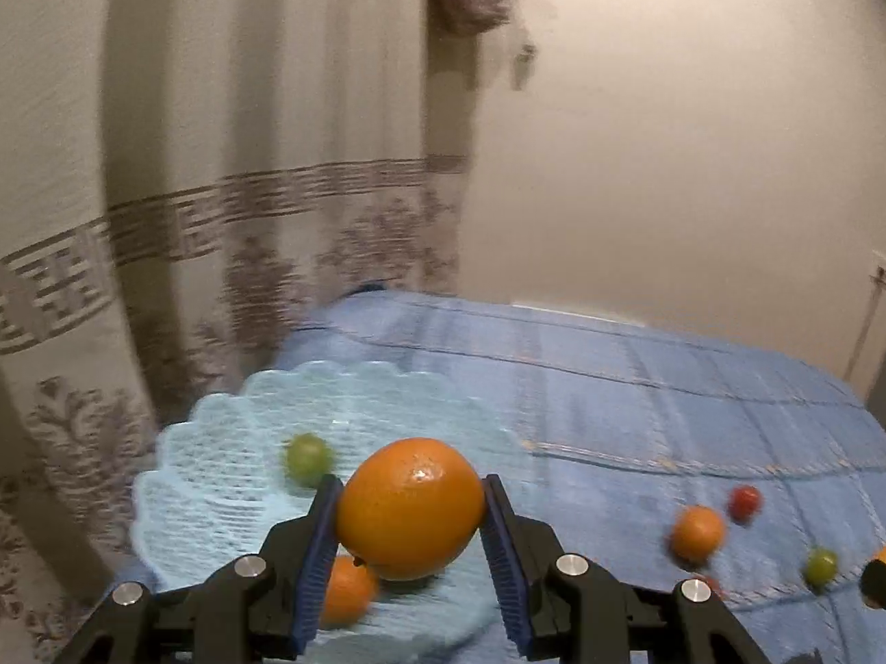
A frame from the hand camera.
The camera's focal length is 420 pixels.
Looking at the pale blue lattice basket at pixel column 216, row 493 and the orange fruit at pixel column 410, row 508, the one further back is the pale blue lattice basket.
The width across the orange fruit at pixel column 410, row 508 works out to 3 cm.
